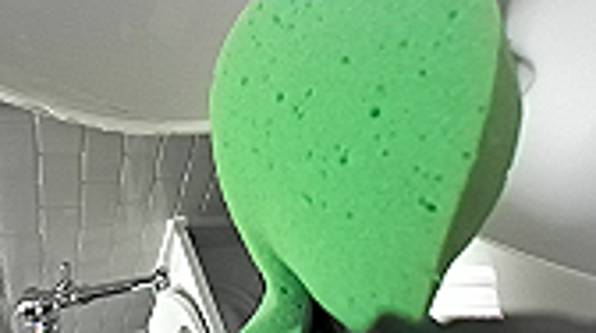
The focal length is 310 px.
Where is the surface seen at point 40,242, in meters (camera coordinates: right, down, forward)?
(-0.619, 0.183, 0.765)

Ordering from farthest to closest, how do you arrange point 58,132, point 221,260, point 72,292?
point 221,260
point 72,292
point 58,132

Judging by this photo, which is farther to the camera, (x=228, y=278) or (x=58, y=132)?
(x=228, y=278)

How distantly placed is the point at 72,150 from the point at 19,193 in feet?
0.486

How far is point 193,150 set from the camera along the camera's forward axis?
798mm

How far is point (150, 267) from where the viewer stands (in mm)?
1011

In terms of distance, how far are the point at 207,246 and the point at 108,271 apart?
0.980 feet

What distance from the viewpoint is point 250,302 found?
96.3 cm

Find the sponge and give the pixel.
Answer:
(363, 154)

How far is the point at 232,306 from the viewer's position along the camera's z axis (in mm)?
929

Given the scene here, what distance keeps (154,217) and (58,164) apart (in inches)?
11.46

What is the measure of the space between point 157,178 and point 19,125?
300mm

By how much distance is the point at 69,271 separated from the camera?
2.569ft

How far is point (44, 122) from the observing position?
23.30 inches

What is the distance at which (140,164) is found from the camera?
2.484 ft

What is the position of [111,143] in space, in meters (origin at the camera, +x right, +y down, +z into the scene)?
(-0.399, -0.058, 0.692)

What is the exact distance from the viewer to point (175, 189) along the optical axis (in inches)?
33.79
